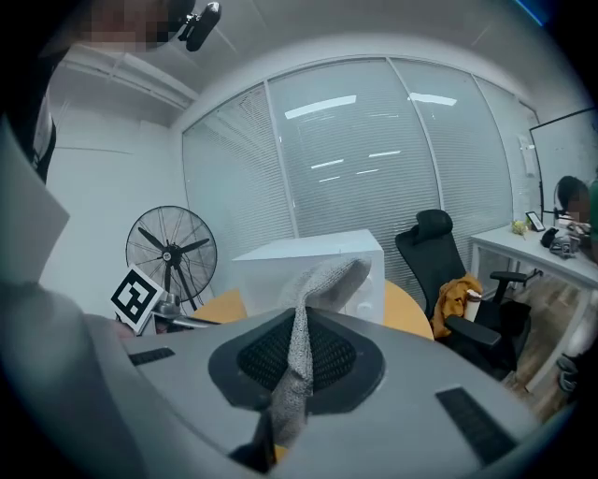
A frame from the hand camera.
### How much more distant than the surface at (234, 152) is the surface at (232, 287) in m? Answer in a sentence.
It's 0.241 metres deeper.

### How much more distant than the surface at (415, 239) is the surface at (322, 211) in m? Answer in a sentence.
It's 0.276 metres deeper.

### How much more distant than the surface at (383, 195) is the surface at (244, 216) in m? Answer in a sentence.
It's 0.261 metres deeper.

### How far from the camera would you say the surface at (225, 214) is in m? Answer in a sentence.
The camera is 1.139 metres from the surface at (225, 214).

